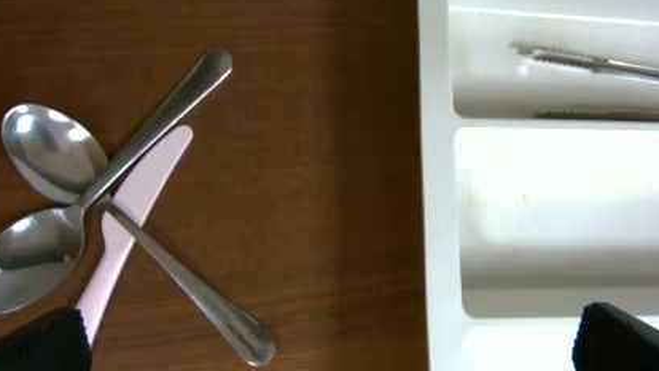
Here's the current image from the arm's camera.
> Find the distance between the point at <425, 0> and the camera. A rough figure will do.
0.27 m.
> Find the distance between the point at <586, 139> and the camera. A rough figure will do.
0.28 m.
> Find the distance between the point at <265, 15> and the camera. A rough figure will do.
0.32 m.
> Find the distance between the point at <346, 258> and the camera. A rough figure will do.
0.30 m.
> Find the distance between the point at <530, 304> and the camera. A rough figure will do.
0.28 m.
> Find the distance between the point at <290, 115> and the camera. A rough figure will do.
0.31 m.
